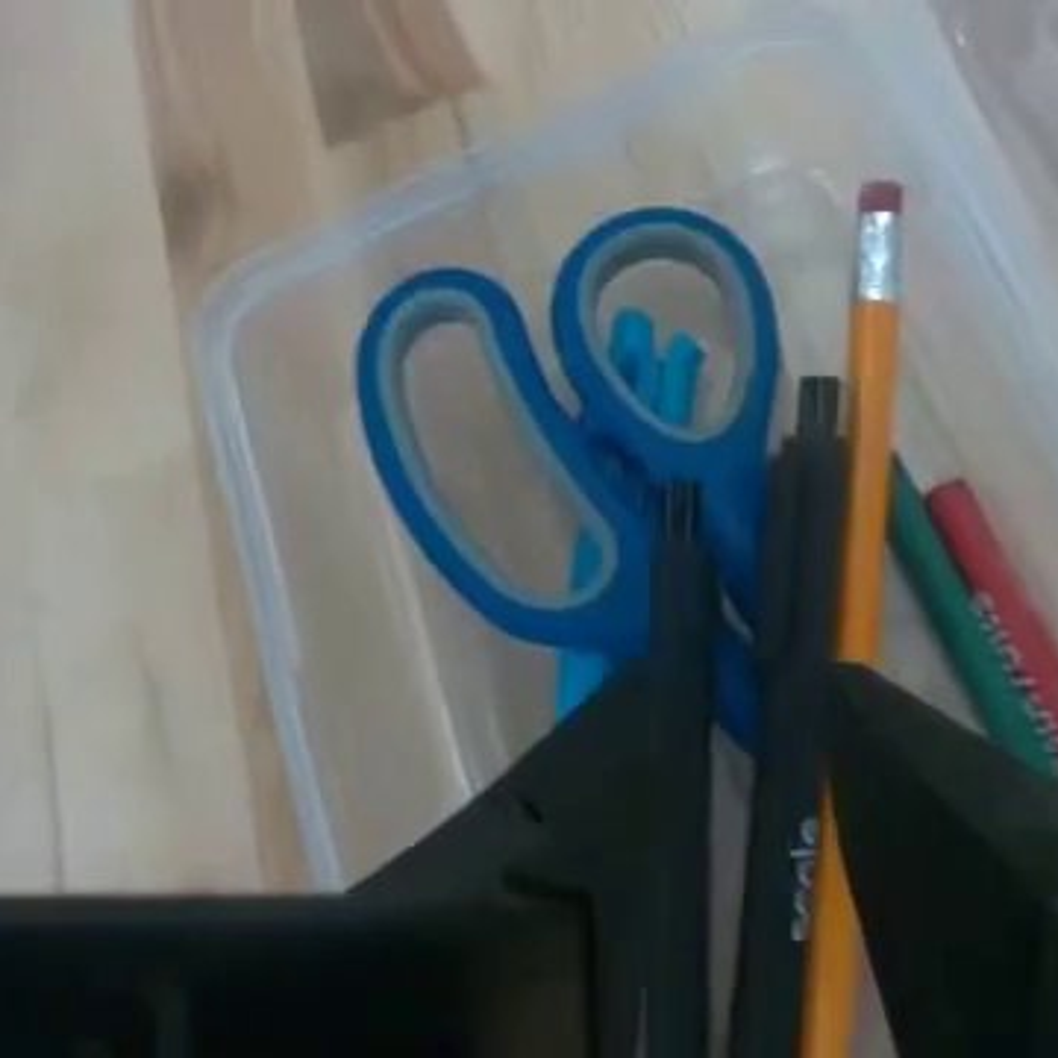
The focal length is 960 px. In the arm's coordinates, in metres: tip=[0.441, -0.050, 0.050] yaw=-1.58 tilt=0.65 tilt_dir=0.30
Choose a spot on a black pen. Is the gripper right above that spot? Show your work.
Black pen: pixel (800, 589)
Going straight down, the gripper lands at: (778, 723)
Error right in the image ~ 0.004 m
Error up in the image ~ 0.020 m
Image right, in the arm's axes = (cos(yaw), sin(yaw)) = (cos(-1.58), sin(-1.58)) = (-0.009, -1.000)
Image up, in the arm's axes = (-sin(yaw), cos(yaw)) = (1.000, -0.009)
Move = error right * image right + error up * image up = 0.004 * (-0.009, -1.000) + 0.020 * (1.000, -0.009) = (0.020, -0.004) m
Goal = tip + move = (0.441, -0.050) + (0.020, -0.004) = (0.461, -0.054) m
Length of the move = sqrt(0.020**2 + (-0.004)**2) = 0.02040 m
Lined up (within 0.02 m)? 0.02040 >= 0.02, so no
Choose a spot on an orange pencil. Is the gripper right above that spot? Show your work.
Orange pencil: pixel (865, 468)
Going straight down, the gripper lands at: (778, 723)
Error right in the image ~ 0.015 m
Error up in the image ~ 0.039 m
Image right, in the arm's axes = (cos(yaw), sin(yaw)) = (cos(-1.58), sin(-1.58)) = (-0.009, -1.000)
Image up, in the arm's axes = (-sin(yaw), cos(yaw)) = (1.000, -0.009)
Move = error right * image right + error up * image up = 0.015 * (-0.009, -1.000) + 0.039 * (1.000, -0.009) = (0.039, -0.015) m
Goal = tip + move = (0.441, -0.050) + (0.039, -0.015) = (0.480, -0.065) m
Length of the move = sqrt(0.039**2 + (-0.015)**2) = 0.042 m
Lined up (within 0.02 m)? 0.042 >= 0.02, so no
